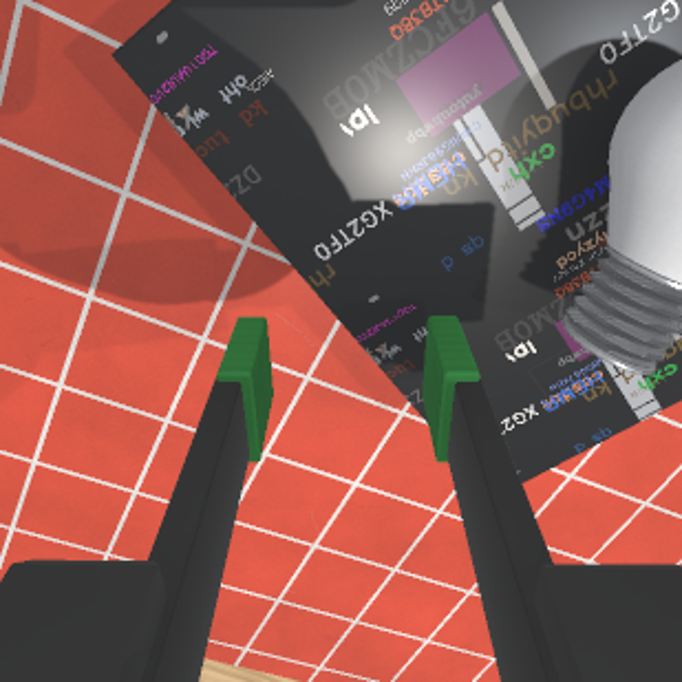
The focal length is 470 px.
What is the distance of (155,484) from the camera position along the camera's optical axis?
185 millimetres

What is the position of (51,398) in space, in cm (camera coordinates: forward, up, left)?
(16.2, -1.6, 9.5)

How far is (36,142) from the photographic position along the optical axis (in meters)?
0.115

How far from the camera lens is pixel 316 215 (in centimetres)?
8.9

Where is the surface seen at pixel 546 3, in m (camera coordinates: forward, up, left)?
(0.069, 0.057, -0.035)

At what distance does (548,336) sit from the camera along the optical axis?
10.7 centimetres

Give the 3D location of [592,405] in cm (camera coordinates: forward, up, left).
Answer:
(11.9, -1.3, -6.0)

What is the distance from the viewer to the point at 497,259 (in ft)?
0.316

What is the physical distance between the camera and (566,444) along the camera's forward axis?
0.126 metres

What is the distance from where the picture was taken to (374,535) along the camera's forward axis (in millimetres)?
205

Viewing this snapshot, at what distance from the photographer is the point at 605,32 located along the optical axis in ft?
0.237

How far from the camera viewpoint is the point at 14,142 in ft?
0.377
